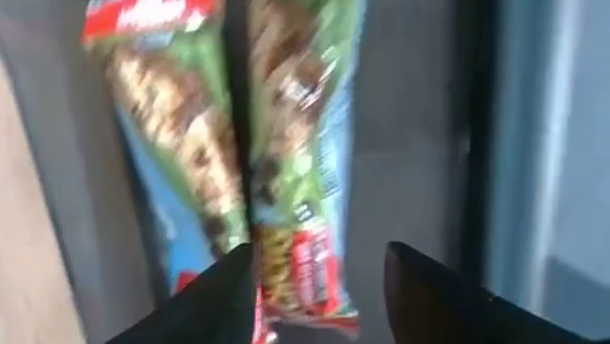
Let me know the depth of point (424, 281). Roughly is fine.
Approximately 0.08 m.

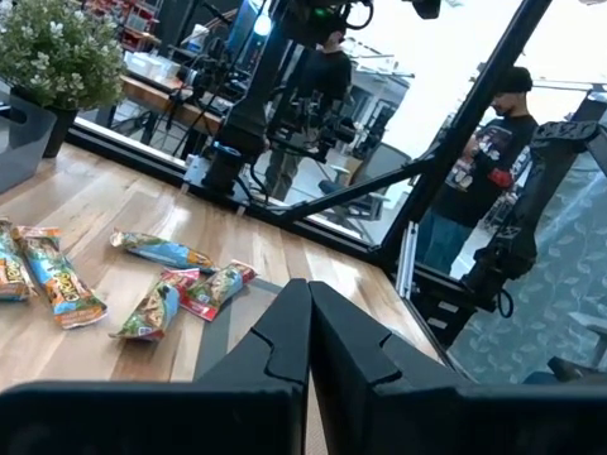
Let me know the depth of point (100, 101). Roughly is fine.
Approximately 0.54 m.

